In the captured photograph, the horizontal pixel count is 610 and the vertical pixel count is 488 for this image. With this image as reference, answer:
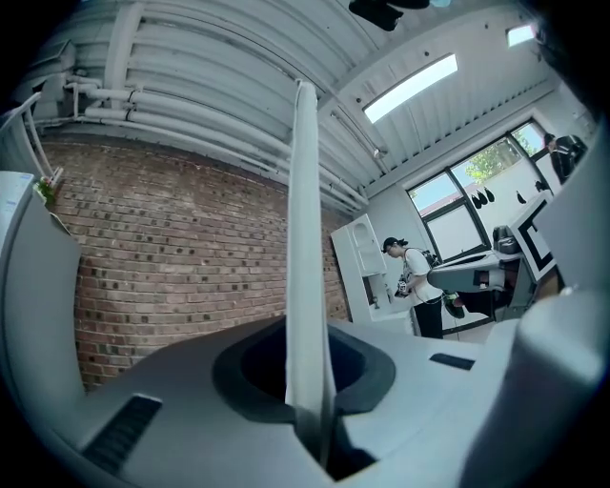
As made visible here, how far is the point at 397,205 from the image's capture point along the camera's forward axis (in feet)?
7.374

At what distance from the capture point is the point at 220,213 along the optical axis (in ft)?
3.399

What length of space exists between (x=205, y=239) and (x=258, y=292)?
53.8 cm

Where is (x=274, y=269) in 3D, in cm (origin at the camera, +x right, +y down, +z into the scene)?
(-24.4, 20.8, 118.7)

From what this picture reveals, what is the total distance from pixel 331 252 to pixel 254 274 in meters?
1.100

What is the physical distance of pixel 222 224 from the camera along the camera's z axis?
1016 mm

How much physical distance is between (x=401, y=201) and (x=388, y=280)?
4.607 ft

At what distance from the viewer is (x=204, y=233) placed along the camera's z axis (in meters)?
0.897

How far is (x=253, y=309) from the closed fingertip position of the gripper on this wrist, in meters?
0.986

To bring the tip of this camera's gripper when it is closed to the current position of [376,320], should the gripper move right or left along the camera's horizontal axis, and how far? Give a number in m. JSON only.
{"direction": "right", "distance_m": 0.755}

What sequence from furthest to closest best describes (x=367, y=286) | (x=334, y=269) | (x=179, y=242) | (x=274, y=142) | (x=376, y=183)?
(x=376, y=183) > (x=367, y=286) > (x=334, y=269) > (x=274, y=142) > (x=179, y=242)

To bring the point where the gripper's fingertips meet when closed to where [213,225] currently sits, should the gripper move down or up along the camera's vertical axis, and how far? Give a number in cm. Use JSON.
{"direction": "up", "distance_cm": 19.7}

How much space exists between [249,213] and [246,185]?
0.331 m

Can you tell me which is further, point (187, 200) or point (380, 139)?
point (380, 139)

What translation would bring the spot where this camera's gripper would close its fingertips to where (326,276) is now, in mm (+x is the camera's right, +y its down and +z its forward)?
(248, 313, 1485)

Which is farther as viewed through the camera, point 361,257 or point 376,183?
point 376,183

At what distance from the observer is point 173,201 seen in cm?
79.7

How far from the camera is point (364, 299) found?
145.4 centimetres

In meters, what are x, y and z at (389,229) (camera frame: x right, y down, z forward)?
(1.515, -0.274, 2.322)

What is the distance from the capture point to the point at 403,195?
7.172 ft

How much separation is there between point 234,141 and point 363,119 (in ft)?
4.884

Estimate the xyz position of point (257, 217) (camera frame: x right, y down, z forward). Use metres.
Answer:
(-0.421, -0.246, 1.268)

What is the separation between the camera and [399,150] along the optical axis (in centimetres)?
183.6

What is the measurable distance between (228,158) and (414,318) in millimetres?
2587

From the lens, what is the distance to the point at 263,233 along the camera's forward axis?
4.089 ft

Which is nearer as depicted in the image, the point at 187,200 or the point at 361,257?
the point at 187,200

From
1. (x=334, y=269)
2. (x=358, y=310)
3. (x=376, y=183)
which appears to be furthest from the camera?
(x=376, y=183)
